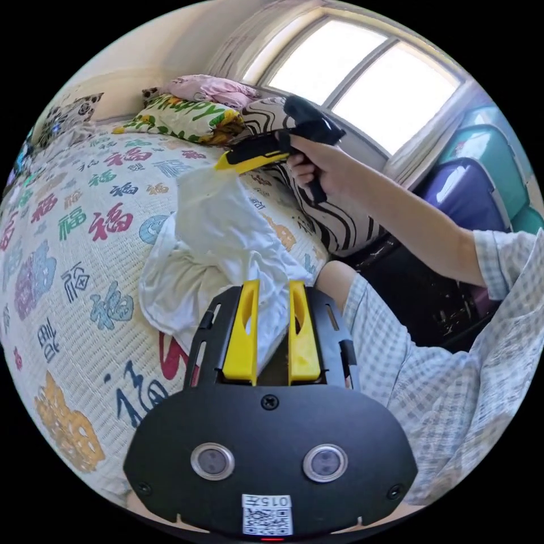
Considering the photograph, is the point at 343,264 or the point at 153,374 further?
the point at 343,264

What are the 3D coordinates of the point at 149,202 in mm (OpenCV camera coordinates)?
(-353, -212, 332)

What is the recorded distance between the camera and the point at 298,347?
72 millimetres

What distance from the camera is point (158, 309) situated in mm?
228

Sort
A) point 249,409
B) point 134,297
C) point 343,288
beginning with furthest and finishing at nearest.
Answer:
point 343,288, point 134,297, point 249,409

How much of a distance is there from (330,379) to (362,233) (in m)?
0.674

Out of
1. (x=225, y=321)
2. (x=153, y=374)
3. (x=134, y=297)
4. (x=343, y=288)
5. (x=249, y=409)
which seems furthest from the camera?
(x=343, y=288)

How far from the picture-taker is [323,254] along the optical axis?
613mm

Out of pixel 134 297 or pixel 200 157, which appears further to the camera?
pixel 200 157

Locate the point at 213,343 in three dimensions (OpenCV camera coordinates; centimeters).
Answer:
(-3.1, 3.2, 7.2)

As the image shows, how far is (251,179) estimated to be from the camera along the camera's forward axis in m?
0.725

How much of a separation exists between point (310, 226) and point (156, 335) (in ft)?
2.277

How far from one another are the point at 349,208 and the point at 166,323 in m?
0.695

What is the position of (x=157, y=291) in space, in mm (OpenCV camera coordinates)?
(-214, 24, 242)

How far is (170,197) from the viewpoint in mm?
380

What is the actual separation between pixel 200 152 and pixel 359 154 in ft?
3.218

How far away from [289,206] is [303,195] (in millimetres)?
102

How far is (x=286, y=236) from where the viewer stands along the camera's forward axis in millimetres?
545

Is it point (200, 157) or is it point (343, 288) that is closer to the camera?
point (343, 288)

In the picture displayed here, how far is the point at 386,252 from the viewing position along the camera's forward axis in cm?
54.8

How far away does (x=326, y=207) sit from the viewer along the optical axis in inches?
23.75

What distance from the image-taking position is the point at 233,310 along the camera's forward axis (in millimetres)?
91

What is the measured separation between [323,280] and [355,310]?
5.92 inches
